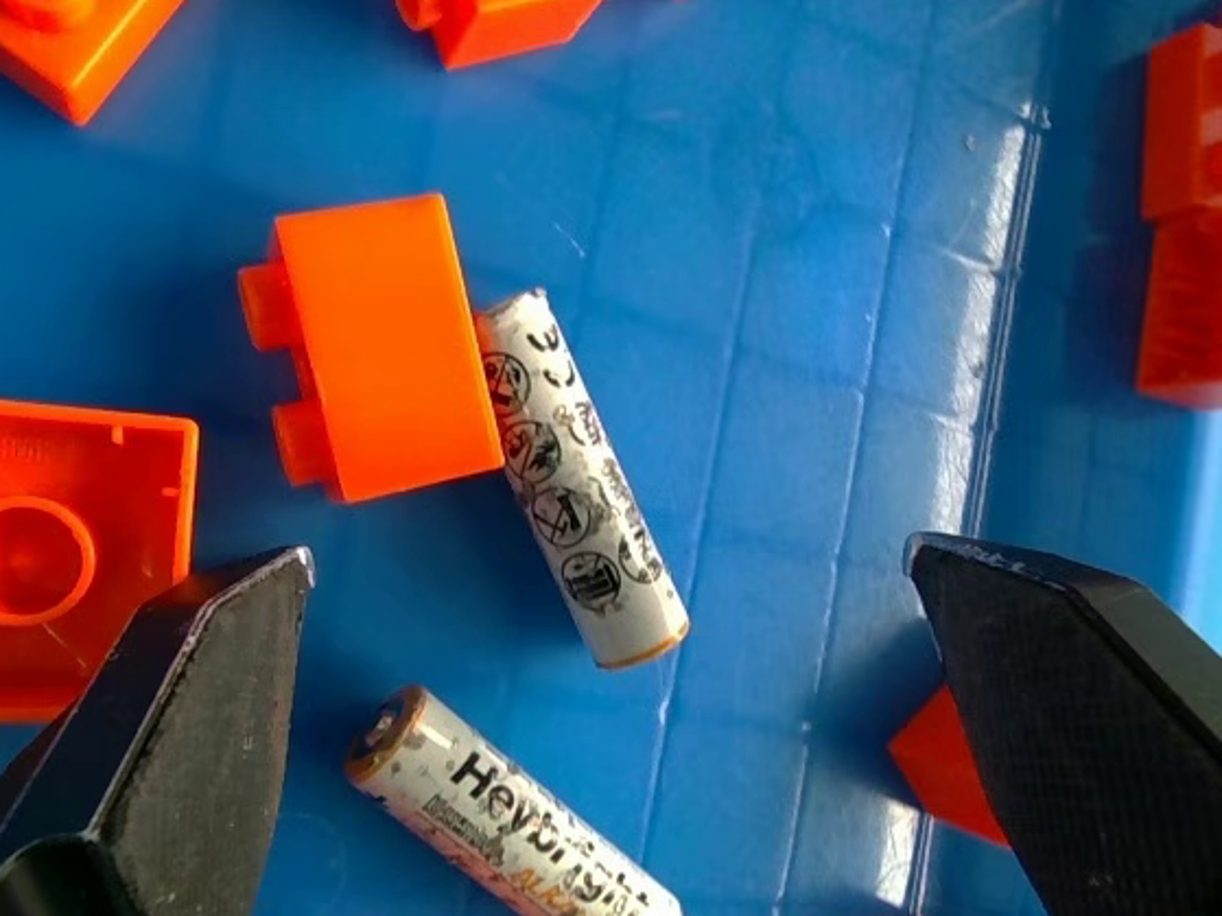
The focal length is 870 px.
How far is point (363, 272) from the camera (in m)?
0.094
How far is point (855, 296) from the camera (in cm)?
14.4
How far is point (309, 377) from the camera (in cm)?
9.5
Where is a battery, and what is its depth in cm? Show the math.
Position in the image: (423, 759)
Edges: (485, 886), (554, 799)
Apparent size = √((554 - 485)² + (886 - 799)²) = 111 px
True size ≈ 1.4 cm
Depth = focal length × true size / apparent size = 870 × 1.4 / 111 = 11.0 cm
